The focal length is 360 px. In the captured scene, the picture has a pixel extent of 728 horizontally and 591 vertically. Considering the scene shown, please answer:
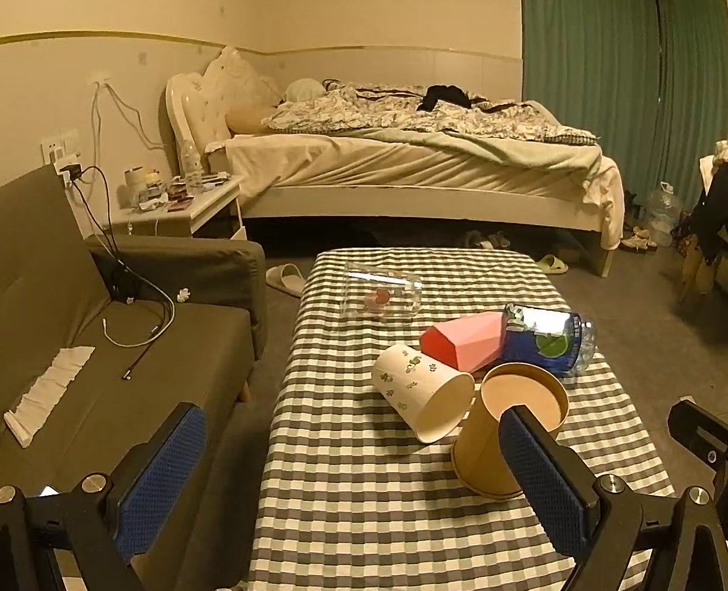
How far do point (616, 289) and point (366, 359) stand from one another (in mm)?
1699

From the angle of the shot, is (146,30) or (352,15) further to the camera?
(352,15)

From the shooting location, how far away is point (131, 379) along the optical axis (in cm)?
63.1

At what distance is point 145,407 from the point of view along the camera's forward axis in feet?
1.891

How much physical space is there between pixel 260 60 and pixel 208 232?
1882mm

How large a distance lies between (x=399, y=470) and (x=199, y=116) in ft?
5.511

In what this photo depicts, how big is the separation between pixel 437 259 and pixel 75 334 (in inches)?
35.86

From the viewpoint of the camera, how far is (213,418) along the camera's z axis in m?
0.654

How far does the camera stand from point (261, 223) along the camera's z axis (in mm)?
1808

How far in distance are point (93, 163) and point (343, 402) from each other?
119.4 cm

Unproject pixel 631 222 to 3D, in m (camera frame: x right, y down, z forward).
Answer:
(2.200, -0.611, 2.347)

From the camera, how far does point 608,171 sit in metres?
1.339

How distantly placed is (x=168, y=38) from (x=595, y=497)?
192.5cm

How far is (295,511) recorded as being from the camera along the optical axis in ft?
0.818

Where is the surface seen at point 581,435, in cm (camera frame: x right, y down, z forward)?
(22.2, 14.0, 30.1)

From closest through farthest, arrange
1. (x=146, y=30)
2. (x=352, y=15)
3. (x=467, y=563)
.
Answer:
(x=467, y=563), (x=146, y=30), (x=352, y=15)

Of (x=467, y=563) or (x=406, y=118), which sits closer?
(x=467, y=563)

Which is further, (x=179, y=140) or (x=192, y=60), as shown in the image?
(x=192, y=60)

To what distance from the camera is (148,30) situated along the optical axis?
102.4 cm

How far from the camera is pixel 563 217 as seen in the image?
4.839ft

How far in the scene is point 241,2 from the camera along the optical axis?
5.955 ft

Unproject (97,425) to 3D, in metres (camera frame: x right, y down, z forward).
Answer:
(-0.505, 0.245, 0.519)

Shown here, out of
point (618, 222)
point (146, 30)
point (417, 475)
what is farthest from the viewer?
point (618, 222)
